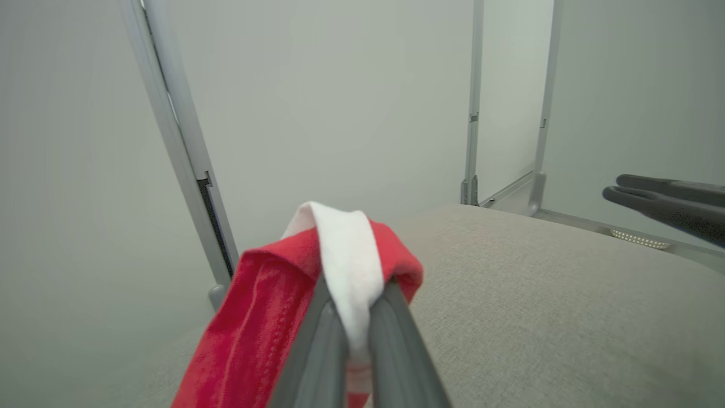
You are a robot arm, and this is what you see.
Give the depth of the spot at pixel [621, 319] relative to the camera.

0.301 m.

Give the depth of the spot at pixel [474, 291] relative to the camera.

0.359 m.

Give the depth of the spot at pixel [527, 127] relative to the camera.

1.528 m.

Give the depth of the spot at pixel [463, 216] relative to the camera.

0.602 m.

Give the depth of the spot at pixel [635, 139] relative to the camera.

0.921 m.

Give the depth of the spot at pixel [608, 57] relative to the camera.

0.907 m.

